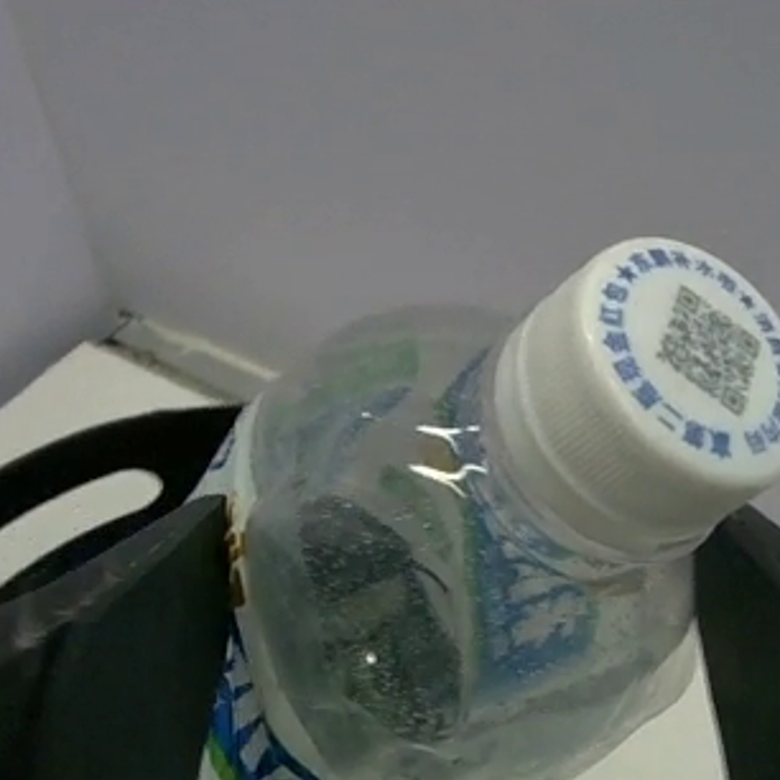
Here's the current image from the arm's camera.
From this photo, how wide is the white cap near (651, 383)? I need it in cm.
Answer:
3.7 centimetres
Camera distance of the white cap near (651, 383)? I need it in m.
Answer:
0.105 metres
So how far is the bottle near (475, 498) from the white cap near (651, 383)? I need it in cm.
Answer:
3.0 centimetres
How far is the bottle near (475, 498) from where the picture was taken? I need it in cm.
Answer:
12.4 centimetres
